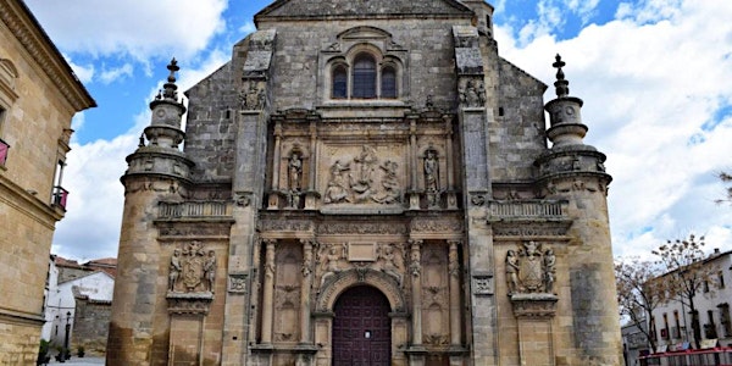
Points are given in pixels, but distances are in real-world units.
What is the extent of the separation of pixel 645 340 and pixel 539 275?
111 feet

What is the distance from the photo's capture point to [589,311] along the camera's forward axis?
17.0m

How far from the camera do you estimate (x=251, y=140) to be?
18844 millimetres

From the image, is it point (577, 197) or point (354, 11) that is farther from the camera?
point (354, 11)

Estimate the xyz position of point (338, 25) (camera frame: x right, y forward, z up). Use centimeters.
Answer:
(-96, 2142, 555)

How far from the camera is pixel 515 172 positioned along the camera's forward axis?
19.4 m

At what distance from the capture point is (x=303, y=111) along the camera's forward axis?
65.4ft

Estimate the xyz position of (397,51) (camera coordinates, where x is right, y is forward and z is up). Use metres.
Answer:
(1.07, 20.97, 4.51)

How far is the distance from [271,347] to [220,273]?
8.45 feet

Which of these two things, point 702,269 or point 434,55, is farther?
point 702,269

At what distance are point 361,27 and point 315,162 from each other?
5.29 metres

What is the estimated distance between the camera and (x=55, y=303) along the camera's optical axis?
153 ft

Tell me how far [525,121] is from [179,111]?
11.5 metres

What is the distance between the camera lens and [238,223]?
58.9 ft

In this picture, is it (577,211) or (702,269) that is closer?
(577,211)

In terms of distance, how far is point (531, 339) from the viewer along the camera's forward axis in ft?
55.2

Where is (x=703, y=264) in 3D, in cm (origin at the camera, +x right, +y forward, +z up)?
(1845, 3334, -444)

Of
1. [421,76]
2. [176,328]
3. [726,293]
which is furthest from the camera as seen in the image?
[726,293]

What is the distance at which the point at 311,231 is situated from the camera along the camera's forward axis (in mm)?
18422

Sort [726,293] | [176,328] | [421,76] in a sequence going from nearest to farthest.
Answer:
1. [176,328]
2. [421,76]
3. [726,293]

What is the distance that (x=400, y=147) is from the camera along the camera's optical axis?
65.2 feet

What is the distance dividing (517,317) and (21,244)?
1260 centimetres

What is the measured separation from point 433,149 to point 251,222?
20.4 feet
